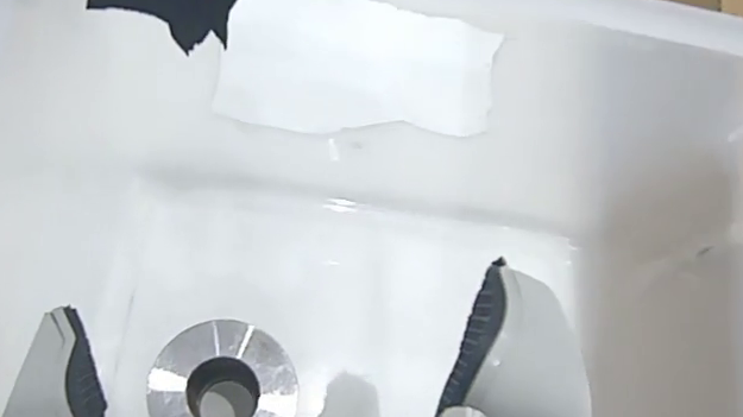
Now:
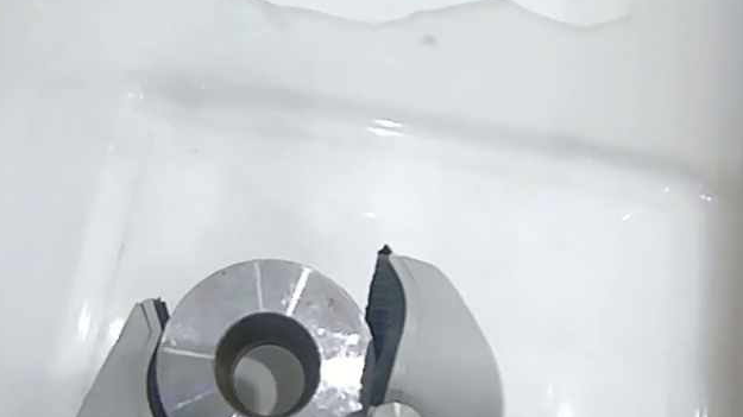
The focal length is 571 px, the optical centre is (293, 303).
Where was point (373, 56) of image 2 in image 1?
[318, 154]
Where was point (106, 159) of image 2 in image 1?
[117, 231]
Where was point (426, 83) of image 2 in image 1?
[358, 171]
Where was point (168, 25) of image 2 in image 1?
[166, 133]
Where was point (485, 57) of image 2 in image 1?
[398, 154]
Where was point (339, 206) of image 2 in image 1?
[297, 262]
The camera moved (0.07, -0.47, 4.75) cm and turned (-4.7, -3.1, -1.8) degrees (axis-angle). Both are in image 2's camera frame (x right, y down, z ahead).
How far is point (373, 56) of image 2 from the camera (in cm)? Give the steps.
Match in image 1: (318, 154)
Lens distortion: small
With the camera's turn undone = (318, 154) rotated by (4.7, 3.1, 1.8) degrees = (356, 103)
Shift in y = 103 - 56 = 47 px
Pixels from centre = 103 - 303 = -200 px
Depth = (focal length * move down - pixels from centre * move ahead) / shift = (571 * (-0.47) - (-200) * 4.75) / 47 = (-268.37 - (-950)) / 47 = 681.63 / 47 = 14.5 cm
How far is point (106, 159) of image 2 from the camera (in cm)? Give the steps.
Match in image 1: (117, 231)
Lens distortion: small
With the camera's turn undone = (117, 231) rotated by (4.7, 3.1, 1.8) degrees = (151, 179)
Shift in x = 151 - 106 = 45 px
Pixels from centre = 151 - 293 = -142 px
Depth = (focal length * move right - pixels from centre * move ahead) / shift = (571 * 0.07 - (-142) * 4.75) / 45 = (39.97 - (-674.5)) / 45 = 714.47 / 45 = 15.9 cm
